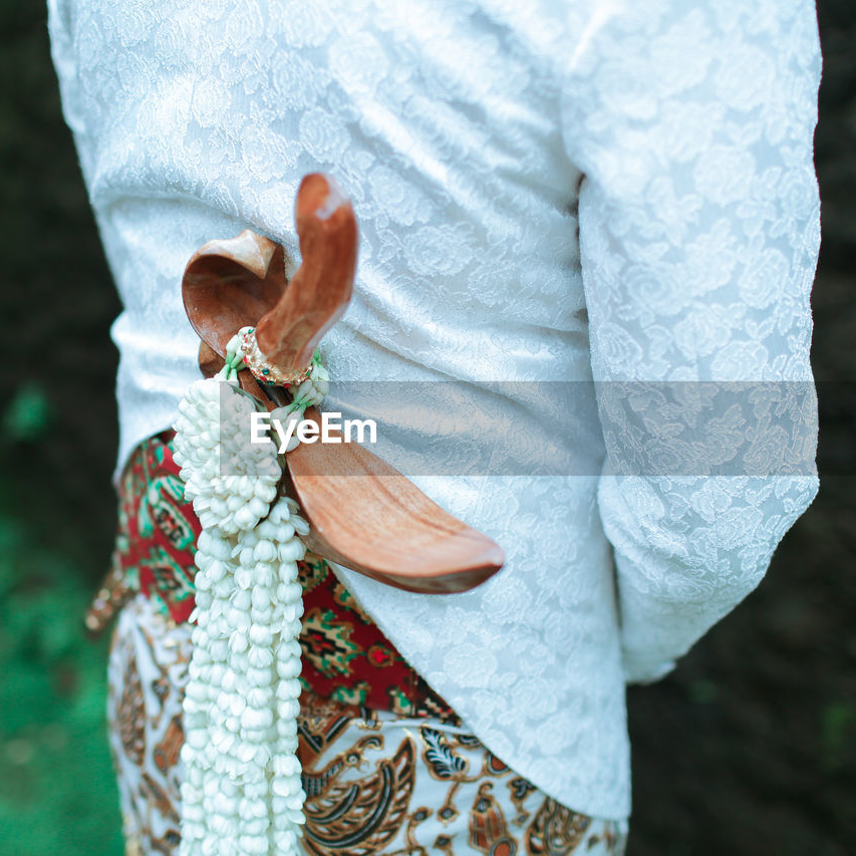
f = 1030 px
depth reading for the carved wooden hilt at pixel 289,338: 581 mm.
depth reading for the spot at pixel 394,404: 675 mm.
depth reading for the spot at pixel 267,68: 628 mm.
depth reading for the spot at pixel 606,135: 560 mm.
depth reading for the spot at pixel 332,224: 517 mm.
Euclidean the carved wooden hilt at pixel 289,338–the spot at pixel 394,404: 116 mm.
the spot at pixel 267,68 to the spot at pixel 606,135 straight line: 213 mm.
